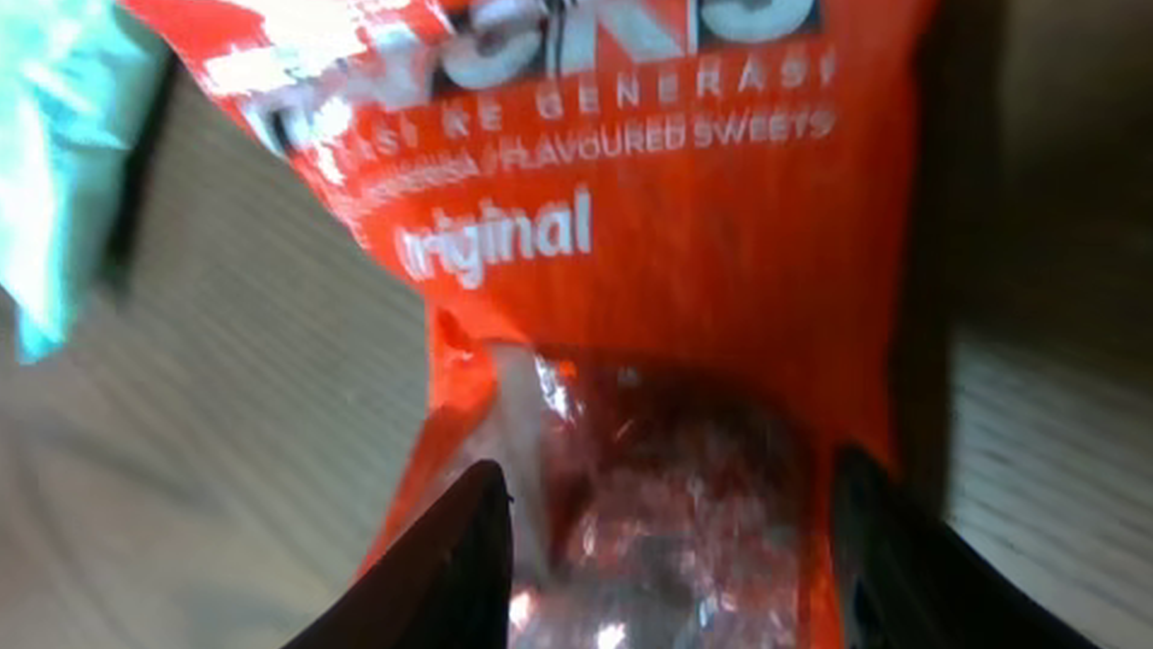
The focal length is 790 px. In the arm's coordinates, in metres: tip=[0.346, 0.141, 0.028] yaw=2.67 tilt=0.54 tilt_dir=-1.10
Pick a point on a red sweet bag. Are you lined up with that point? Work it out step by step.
Red sweet bag: pixel (555, 30)
Where the gripper would land: (658, 510)
Gap right in the picture ~ -0.016 m
Gap up in the picture ~ 0.059 m
Picture right, in the arm's axes = (cos(yaw), sin(yaw)) = (cos(2.67), sin(2.67)) = (-0.891, 0.454)
Picture up, in the arm's axes = (-sin(yaw), cos(yaw)) = (-0.454, -0.891)
Move = gap right * picture right + gap up * picture up = -0.016 * (-0.891, 0.454) + 0.059 * (-0.454, -0.891) = (-0.013, -0.060) m
Goal = tip + move = (0.346, 0.141) + (-0.013, -0.060) = (0.333, 0.081) m
Length of the move = sqrt((-0.013)**2 + (-0.060)**2) = 0.061 m
Lined up (within 0.02 m)? 0.061 >= 0.02, so no
